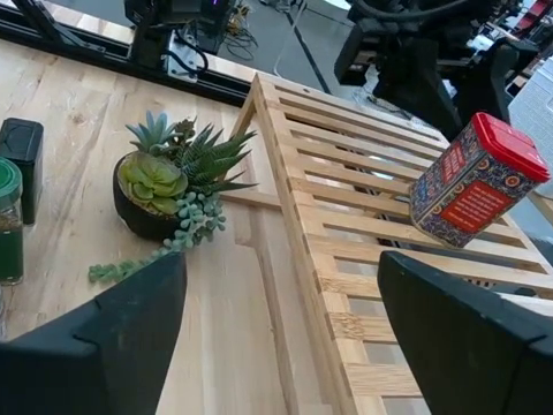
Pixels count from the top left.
From the look of it, pixel <44, 225> is 34.1 cm from the camera.
From the look of it, the red tin at <478, 178> is 25.2 cm from the camera.
From the look of it, pixel <181, 77> is 60.8 cm from the camera.
